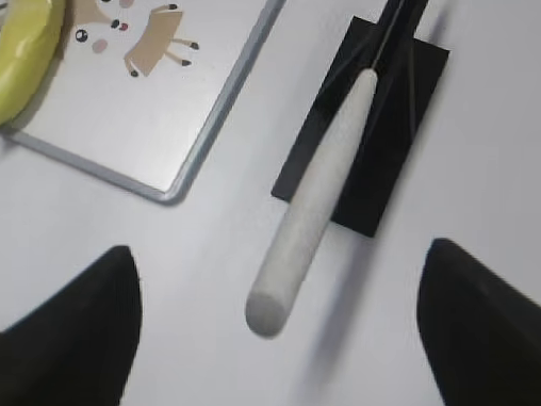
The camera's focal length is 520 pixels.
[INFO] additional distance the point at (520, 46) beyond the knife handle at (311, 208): 164 millimetres
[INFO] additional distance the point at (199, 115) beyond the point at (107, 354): 272 millimetres
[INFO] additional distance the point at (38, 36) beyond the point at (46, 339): 283 millimetres
